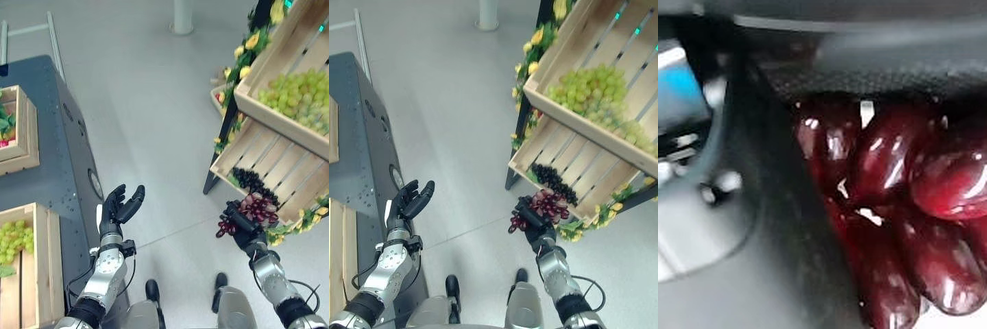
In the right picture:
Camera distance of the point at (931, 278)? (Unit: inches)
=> about 3.6 in
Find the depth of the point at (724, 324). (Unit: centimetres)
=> about 6.3 cm
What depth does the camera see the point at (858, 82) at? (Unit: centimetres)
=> about 7.9 cm
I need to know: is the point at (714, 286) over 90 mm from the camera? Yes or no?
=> no
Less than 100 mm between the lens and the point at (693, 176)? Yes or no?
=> yes
